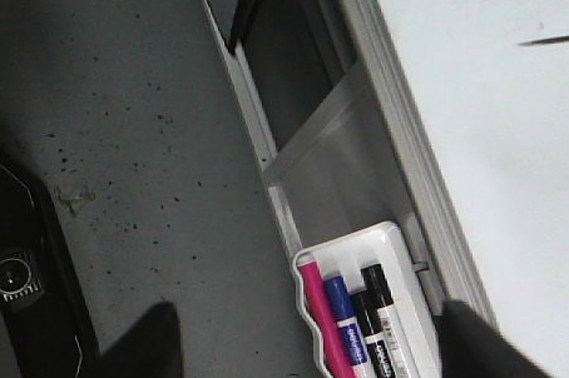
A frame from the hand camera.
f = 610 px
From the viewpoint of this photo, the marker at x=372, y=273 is 46 cm away.
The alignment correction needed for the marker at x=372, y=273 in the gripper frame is 4 cm to the right and 16 cm down.
